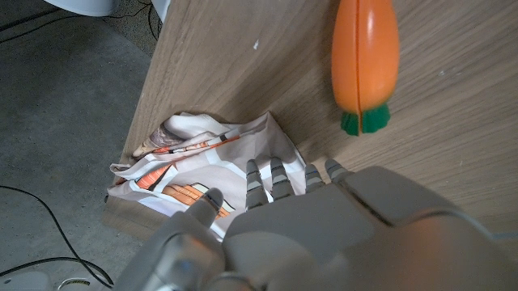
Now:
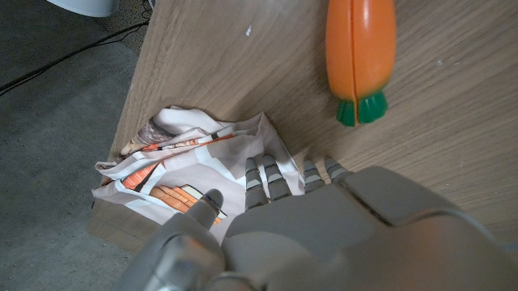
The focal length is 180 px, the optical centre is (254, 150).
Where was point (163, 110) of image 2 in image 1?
[173, 116]
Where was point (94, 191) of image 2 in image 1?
[109, 190]
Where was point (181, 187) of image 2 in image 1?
[191, 185]
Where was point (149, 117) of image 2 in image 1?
[159, 122]
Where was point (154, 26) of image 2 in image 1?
[164, 40]
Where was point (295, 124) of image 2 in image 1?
[301, 129]
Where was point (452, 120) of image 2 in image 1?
[453, 124]
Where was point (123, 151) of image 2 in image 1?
[135, 153]
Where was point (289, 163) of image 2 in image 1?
[296, 162]
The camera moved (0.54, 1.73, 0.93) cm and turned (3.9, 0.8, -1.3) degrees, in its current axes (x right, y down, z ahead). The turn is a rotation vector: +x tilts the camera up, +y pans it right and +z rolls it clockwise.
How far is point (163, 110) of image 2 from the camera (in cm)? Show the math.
Same point in image 1: (173, 116)
Lens distortion: small
Corrected for the turn = (173, 116) rotated by (-3.9, -0.8, 1.3) degrees = (172, 127)
Disparity in y = 127 - 110 = 17 px
Pixels from centre = 127 - 150 = -23 px
Depth = (focal length * move down - pixels from centre * move ahead) / disparity = (180 * 1.73 - (-23) * 0.93) / 17 = (311.4 - (-21.39)) / 17 = 332.79 / 17 = 19.6 cm
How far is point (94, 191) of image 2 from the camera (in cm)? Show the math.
Same point in image 1: (109, 190)
Lens distortion: small
Corrected for the turn = (109, 190) rotated by (-3.9, -0.8, 1.3) degrees = (101, 200)
Disparity in y = 200 - 191 = 9 px, too small to triangulate
Estimated depth ≈ 30.1 cm
